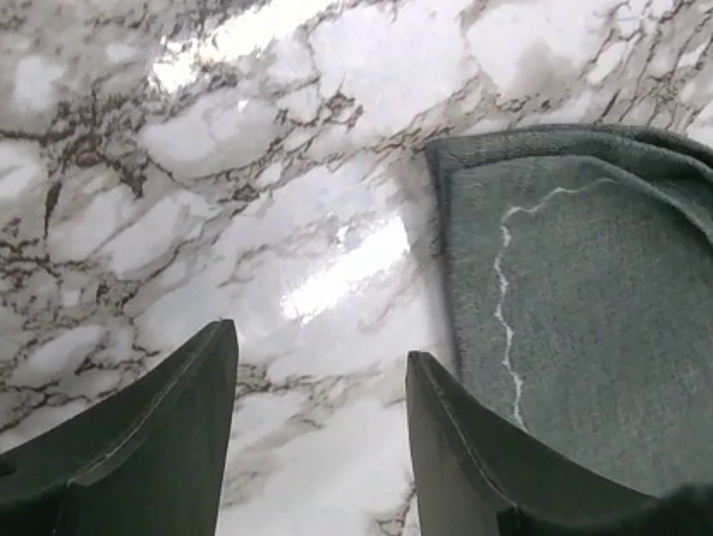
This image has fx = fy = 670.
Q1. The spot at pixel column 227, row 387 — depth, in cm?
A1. Roughly 14.1 cm.

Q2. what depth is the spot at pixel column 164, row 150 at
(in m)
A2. Estimated at 0.191 m.

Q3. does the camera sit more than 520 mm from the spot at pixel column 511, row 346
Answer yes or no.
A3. No.

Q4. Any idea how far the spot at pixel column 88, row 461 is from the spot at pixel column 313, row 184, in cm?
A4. About 14.1 cm.

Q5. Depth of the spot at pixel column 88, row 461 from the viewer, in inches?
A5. It's 3.3 in away.

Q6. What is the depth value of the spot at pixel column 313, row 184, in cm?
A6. 21.3 cm.

